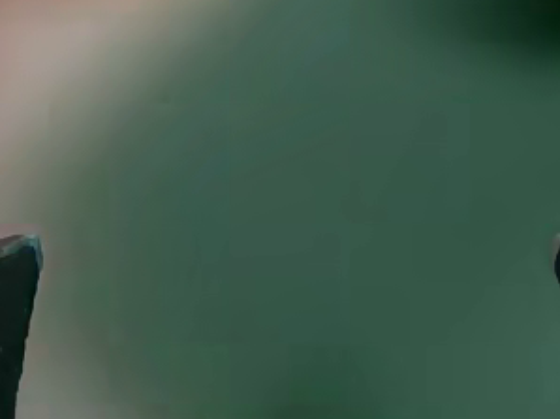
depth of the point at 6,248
The point at 6,248 sits about 9.0 centimeters away.

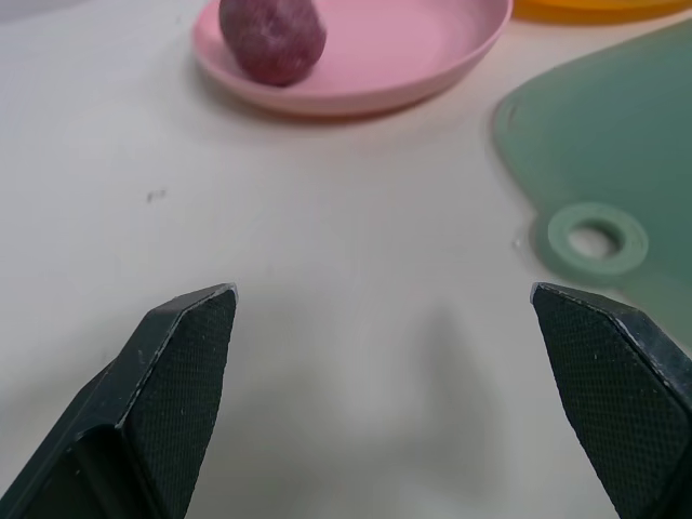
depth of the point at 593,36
The point at 593,36 sits about 25.6 centimeters away.

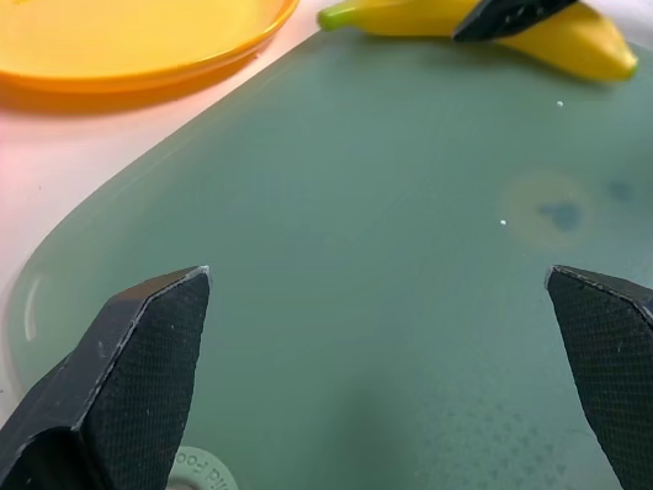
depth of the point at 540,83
The point at 540,83 sits about 24.4 centimeters away.

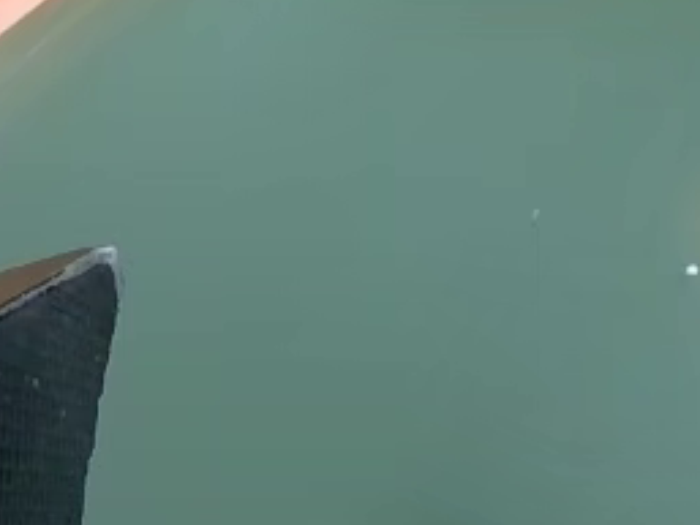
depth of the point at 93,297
The point at 93,297 sits about 9.8 centimeters away.

